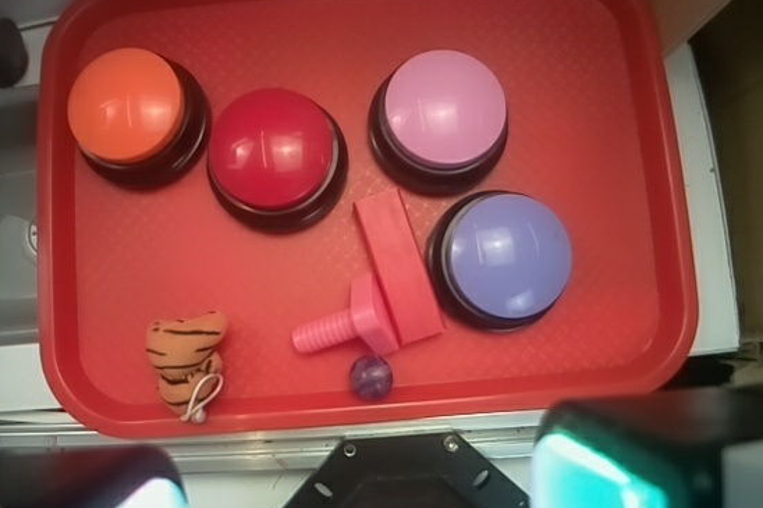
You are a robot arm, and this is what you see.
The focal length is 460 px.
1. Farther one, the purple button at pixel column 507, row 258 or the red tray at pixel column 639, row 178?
The red tray.
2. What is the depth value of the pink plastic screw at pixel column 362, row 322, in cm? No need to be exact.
Approximately 24 centimeters.
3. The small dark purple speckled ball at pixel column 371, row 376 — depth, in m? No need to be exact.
Approximately 0.26 meters.
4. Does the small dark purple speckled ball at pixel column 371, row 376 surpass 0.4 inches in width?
Yes.
